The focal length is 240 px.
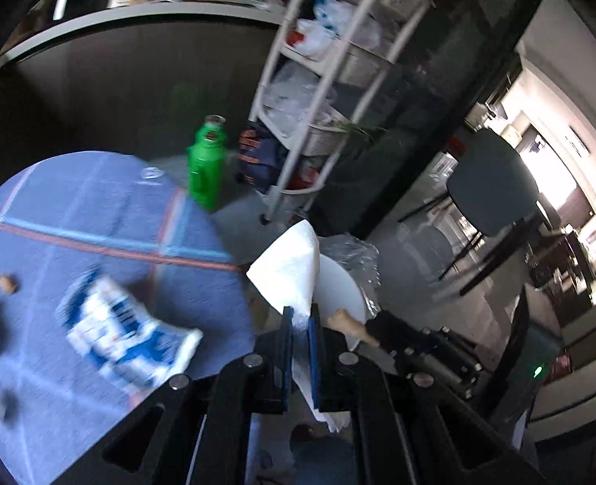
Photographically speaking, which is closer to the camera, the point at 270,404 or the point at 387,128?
the point at 270,404

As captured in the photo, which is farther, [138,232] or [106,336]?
[138,232]

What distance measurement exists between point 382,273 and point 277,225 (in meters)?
0.581

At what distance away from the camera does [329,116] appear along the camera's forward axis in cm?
79.4

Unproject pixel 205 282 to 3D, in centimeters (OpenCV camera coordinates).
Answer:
(-9.2, 3.9, 22.6)

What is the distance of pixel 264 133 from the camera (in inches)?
33.01

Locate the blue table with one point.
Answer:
(85,210)

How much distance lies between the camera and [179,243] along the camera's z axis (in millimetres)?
239

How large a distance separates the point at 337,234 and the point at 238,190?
0.501 meters

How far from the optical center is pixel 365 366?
0.237 ft

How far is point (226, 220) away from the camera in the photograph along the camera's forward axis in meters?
0.985

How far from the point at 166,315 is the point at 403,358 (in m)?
0.208

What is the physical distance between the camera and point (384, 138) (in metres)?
0.709

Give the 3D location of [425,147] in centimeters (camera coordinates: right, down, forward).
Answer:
(38.0, -28.7, 61.2)

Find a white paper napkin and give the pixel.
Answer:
(287, 269)

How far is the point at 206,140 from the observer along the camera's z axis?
73.1cm

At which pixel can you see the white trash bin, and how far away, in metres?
(340, 283), 0.431 metres

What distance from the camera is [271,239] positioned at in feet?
3.293

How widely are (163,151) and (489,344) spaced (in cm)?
231.2

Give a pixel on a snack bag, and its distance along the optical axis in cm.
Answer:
[124,332], 14.2 cm

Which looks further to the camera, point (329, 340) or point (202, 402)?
point (329, 340)
